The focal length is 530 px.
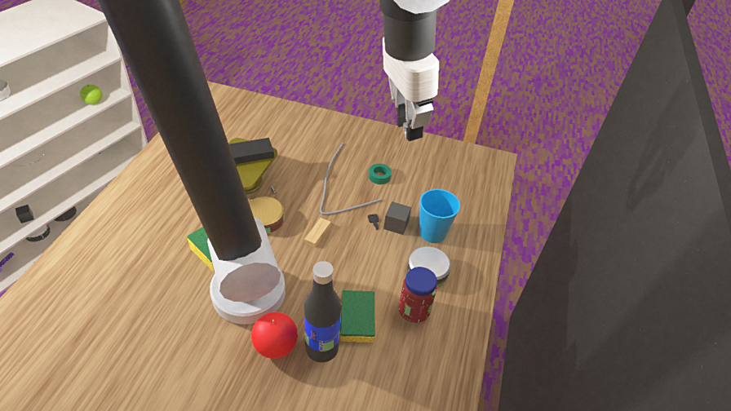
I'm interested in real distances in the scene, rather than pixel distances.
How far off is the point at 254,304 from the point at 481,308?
0.435 m

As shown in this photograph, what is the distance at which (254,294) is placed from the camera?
0.933m

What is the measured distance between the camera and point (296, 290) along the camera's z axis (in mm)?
1034

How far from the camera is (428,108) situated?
78.3cm

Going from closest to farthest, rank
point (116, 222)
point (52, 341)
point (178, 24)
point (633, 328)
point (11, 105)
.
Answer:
point (178, 24)
point (633, 328)
point (52, 341)
point (116, 222)
point (11, 105)

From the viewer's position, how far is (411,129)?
0.835 meters

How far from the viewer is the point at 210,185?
74.6 cm

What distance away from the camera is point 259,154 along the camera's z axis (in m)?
1.179

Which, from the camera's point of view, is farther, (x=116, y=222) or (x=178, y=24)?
(x=116, y=222)

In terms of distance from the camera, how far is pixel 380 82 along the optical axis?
9.358 feet

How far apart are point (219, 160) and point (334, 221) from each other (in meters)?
0.469

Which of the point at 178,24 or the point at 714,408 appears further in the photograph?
the point at 178,24

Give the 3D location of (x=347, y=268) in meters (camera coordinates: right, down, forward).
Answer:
(-0.037, 0.129, 1.079)

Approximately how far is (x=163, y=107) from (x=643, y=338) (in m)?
0.693

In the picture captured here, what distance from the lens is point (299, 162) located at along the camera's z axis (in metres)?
1.295

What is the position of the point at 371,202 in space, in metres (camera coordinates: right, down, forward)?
(0.014, -0.007, 1.209)

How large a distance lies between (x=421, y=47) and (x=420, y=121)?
120 mm
